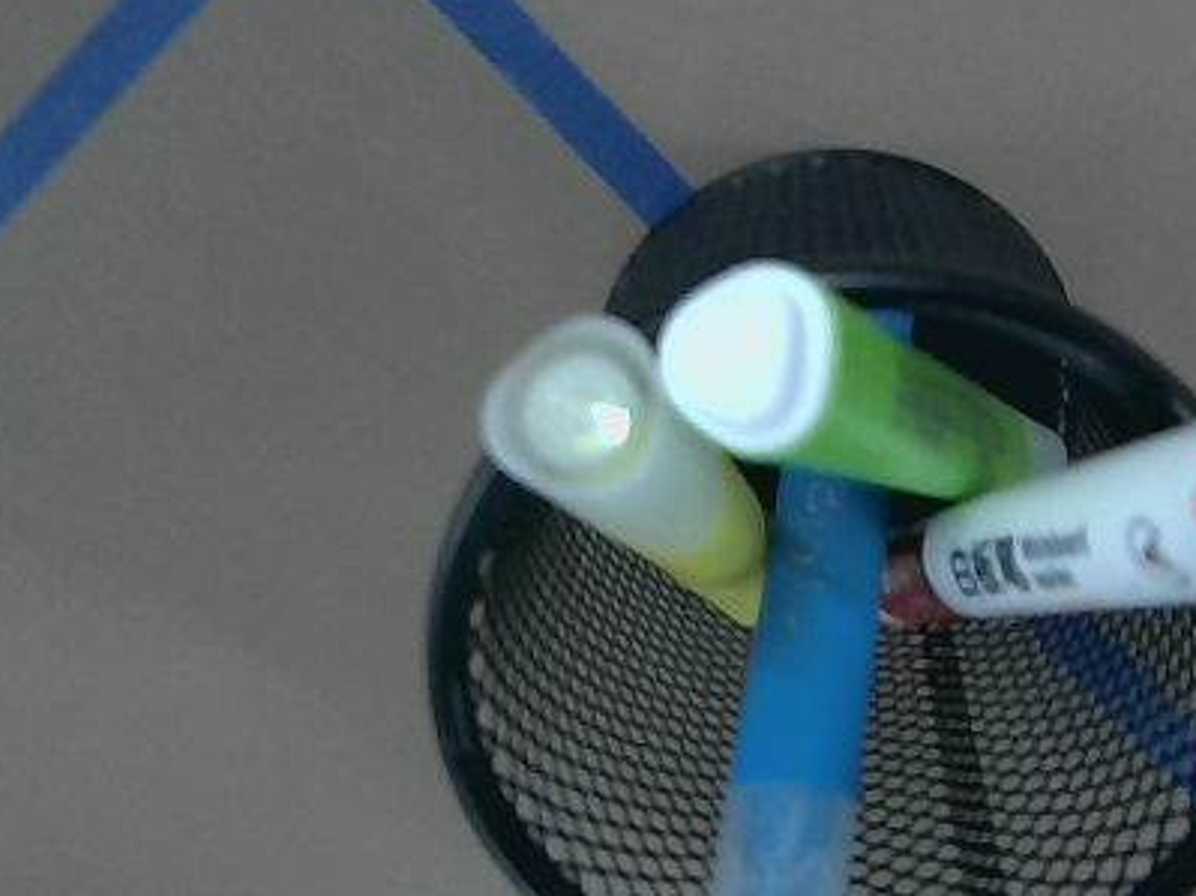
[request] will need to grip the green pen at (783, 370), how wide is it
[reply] 1.4 centimetres
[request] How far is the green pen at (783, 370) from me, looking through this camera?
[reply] 11.0 centimetres
